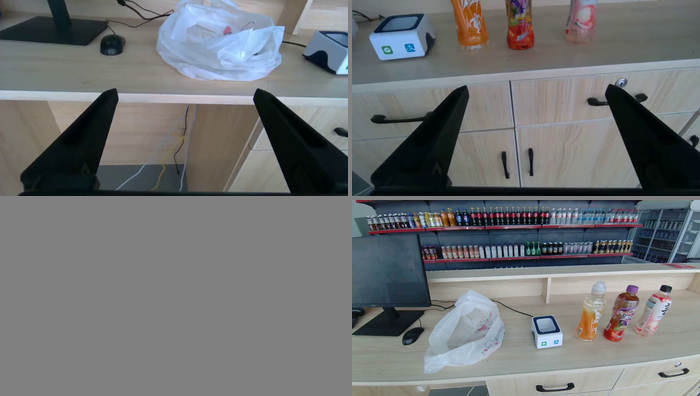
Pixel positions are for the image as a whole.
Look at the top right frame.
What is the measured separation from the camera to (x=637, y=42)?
41.9 cm

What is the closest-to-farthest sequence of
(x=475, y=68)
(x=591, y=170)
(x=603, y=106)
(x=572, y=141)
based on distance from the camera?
(x=475, y=68) → (x=603, y=106) → (x=572, y=141) → (x=591, y=170)

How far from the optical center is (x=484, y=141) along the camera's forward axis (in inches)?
17.63

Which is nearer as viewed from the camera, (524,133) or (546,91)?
(546,91)

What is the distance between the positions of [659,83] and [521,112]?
311 mm

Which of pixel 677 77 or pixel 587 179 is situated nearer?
pixel 677 77

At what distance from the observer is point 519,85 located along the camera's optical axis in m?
0.342

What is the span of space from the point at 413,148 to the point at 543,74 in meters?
0.284

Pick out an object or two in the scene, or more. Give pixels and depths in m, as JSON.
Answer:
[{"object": "pink bottle", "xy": [582, 23], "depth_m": 0.380}, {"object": "white barcode scanner", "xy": [400, 36], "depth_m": 0.348}, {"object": "orange drink", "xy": [470, 24], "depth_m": 0.355}, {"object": "purple cap", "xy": [519, 26], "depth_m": 0.359}]

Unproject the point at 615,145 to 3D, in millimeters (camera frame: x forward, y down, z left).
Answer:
(555, 145, -278)

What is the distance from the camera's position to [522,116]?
1.335 feet

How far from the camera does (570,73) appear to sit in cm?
34.2

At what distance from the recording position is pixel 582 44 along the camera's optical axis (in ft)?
1.342

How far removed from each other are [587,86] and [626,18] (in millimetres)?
344

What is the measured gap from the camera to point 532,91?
358 millimetres

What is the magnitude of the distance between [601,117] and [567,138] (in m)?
0.108

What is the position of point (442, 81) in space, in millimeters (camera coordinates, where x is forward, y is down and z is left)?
(322, -32, 153)

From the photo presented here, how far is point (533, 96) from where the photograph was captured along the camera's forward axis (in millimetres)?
368
